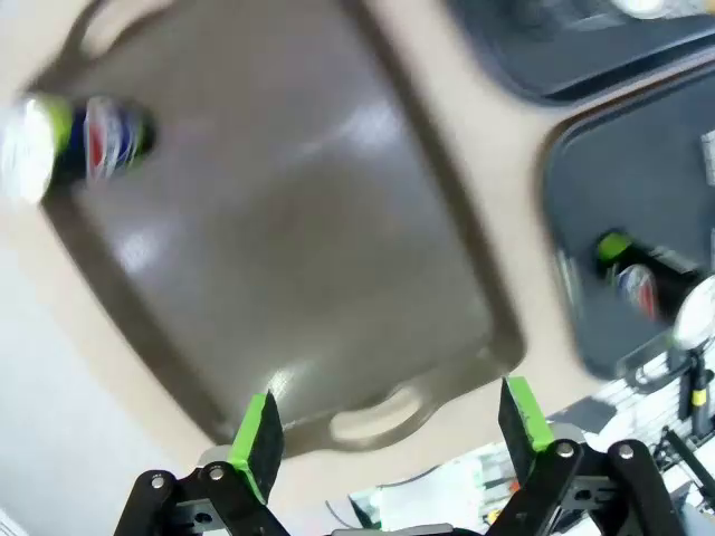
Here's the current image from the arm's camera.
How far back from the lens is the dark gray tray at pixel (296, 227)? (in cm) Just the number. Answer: 28.1
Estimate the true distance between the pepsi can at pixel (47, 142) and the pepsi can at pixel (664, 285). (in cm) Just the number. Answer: 36.2
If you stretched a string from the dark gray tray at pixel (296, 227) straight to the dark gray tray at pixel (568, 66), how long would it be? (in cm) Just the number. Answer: 23.5
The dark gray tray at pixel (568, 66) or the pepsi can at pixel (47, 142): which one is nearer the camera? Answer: pepsi can
